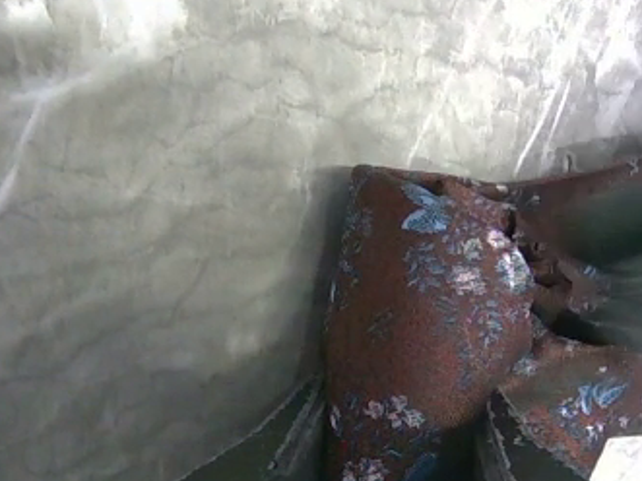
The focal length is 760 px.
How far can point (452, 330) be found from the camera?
118 mm

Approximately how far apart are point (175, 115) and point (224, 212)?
0.018 m

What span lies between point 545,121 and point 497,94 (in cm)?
2.2

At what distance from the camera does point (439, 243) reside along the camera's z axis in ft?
0.401

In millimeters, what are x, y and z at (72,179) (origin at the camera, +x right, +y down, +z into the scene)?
(-35, -9, 117)

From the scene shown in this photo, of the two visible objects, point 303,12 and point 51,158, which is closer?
point 51,158

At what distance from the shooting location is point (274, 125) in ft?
0.450

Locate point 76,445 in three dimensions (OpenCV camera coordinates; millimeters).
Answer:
(-38, 33, 125)

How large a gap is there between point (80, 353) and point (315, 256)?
0.047 m

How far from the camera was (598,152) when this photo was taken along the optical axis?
0.208 meters

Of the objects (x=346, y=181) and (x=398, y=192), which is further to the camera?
(x=346, y=181)

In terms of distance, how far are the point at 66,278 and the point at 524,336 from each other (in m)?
0.072

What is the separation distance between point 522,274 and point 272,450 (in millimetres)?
49

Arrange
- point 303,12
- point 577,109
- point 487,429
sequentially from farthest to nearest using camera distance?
point 577,109, point 303,12, point 487,429

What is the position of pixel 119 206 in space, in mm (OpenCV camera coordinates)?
(-30, -5, 122)

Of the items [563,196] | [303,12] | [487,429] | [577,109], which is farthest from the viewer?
[577,109]

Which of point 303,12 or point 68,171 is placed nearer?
point 68,171

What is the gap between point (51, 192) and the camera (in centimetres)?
11.5

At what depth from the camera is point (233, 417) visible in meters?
0.144

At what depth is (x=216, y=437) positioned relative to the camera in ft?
0.465

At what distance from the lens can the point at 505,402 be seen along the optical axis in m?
0.121

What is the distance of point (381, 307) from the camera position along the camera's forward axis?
123 mm
